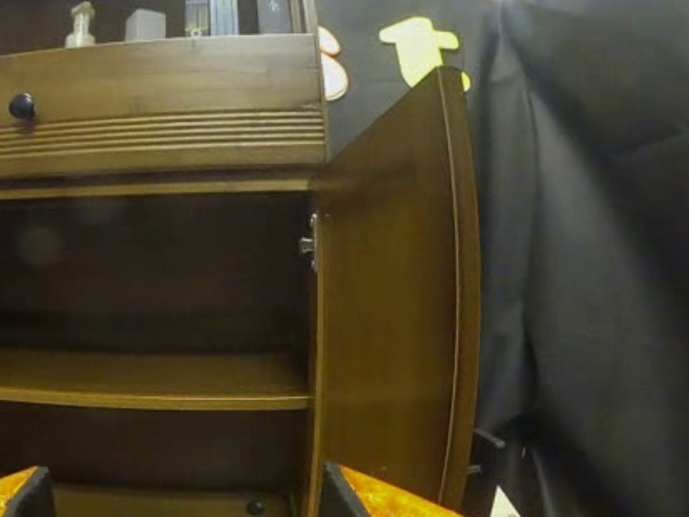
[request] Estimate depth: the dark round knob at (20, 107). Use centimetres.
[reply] 41.2 centimetres
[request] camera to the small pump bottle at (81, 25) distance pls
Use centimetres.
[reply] 67.4 centimetres
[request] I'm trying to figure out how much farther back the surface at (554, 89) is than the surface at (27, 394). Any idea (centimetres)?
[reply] 62.5 centimetres
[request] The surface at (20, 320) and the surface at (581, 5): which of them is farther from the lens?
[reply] The surface at (581, 5)
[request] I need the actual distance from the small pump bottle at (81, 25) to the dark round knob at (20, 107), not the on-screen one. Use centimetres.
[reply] 37.1 centimetres
